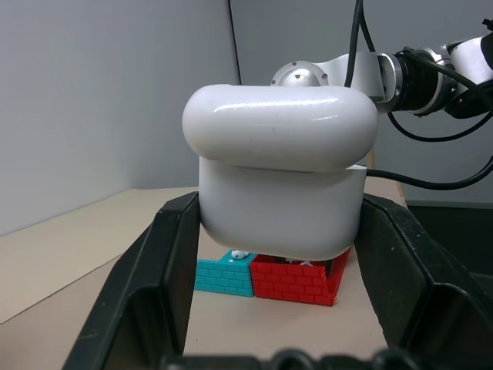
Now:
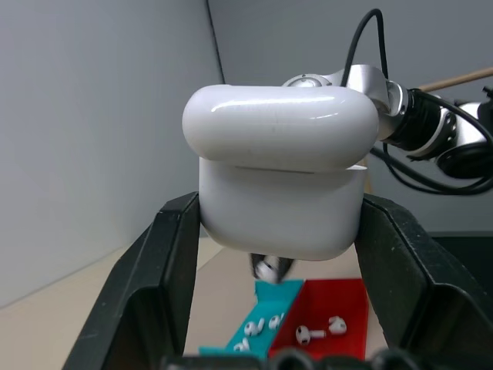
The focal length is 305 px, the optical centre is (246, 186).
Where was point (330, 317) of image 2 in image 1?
hidden
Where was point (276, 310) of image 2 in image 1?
hidden
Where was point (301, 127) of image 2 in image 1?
moved
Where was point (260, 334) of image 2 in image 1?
[247, 257]
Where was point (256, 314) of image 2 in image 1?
hidden
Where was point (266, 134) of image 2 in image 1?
moved
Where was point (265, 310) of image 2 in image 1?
hidden
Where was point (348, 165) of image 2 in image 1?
on the gripper
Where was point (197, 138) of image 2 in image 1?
on the gripper
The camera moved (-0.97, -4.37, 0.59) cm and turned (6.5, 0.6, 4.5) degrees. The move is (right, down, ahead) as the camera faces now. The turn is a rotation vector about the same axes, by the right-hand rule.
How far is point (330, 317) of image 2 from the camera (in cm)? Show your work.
Same point in image 1: hidden, so can't triangulate
Estimated depth ≈ 34.1 cm
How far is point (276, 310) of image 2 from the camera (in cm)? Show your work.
Same point in image 1: hidden, so can't triangulate
Estimated depth ≈ 38.3 cm
